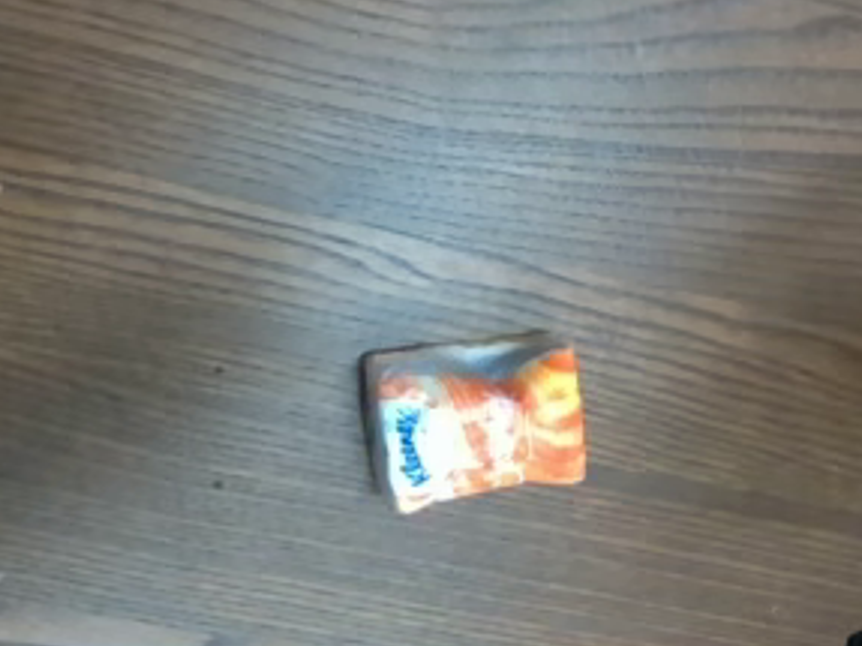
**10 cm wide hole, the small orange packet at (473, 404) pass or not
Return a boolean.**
True

